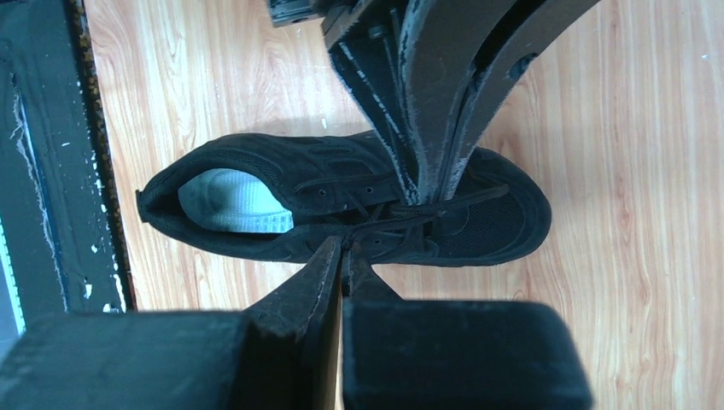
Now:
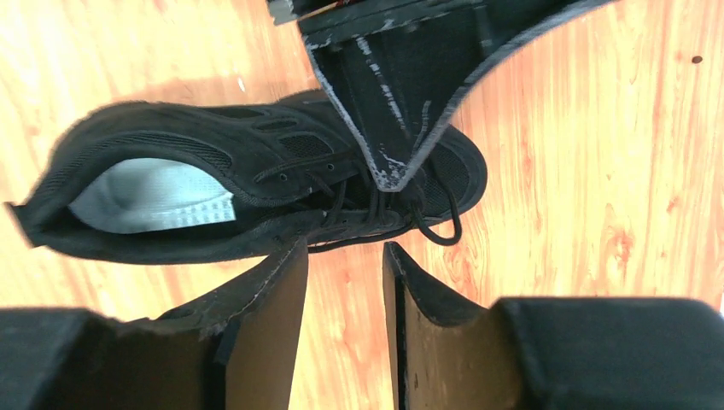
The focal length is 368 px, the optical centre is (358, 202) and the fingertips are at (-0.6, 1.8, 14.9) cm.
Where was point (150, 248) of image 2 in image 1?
[219, 239]
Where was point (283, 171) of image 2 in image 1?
[319, 185]
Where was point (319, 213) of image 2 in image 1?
[348, 227]
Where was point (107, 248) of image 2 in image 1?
[185, 231]
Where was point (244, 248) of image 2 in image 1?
[282, 249]
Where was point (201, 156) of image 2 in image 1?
[261, 169]
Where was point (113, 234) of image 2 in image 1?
[204, 229]
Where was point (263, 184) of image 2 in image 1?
[300, 194]
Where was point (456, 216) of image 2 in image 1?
[509, 258]
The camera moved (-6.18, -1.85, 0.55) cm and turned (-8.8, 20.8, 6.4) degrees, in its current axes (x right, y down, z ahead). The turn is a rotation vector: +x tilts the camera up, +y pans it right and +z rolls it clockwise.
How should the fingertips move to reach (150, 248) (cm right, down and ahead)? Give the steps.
Match in image 1: (219, 239)
Lens distortion: small
Without the rotation = (219, 239) rotated by (8.8, -20.8, -6.4) degrees = (38, 211)
Parallax in x = 38 − 150 = -112 px
Pixels from centre = 38 − 358 = -320 px
Depth = (focal length × move right − pixels from centre × move ahead) ÷ parallax = (368 × (-6.18) − (-320) × 0.55) ÷ (-112) = (-2274.24 − (-176)) ÷ (-112) = -2098.24 ÷ (-112) = 18.7 cm
Right of the camera = (x − centre x) × depth ÷ focal length = (150 − 358) × 18.7 ÷ 368 = -10.6 cm
Down from the camera = (y − centre y) × depth ÷ focal length = (248 − 202) × 18.7 ÷ 368 = 2.3 cm
Offset = (right, down, depth) − fingertips = (-10.6, 2.3, 18.7) − (-0.6, 1.8, 14.9) = (-10.0, 0.5, 3.8) cm
Would closing now pinch that exact spot? no
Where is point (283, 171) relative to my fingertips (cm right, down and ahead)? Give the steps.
Match in image 1: (319, 185)
Lens distortion: small
Without the rotation = (319, 185) rotated by (8.8, -20.8, -6.4) degrees = (164, 135)
Parallax in x = 164 − 283 = -119 px
Pixels from centre = 164 − 358 = -194 px
Depth = (focal length × move right − pixels from centre × move ahead) ÷ parallax = (368 × (-6.18) − (-194) × 0.55) ÷ (-119) = (-2274.24 − (-106.7)) ÷ (-119) = -2167.54 ÷ (-119) = 18.2 cm
Right of the camera = (x − centre x) × depth ÷ focal length = (283 − 358) × 18.2 ÷ 368 = -3.7 cm
Down from the camera = (y − centre y) × depth ÷ focal length = (171 − 202) × 18.2 ÷ 368 = -1.5 cm
Offset = (right, down, depth) − fingertips = (-3.7, -1.5, 18.2) − (-0.6, 1.8, 14.9) = (-3.1, -3.3, 3.3) cm
Would closing now pinch that exact spot? no
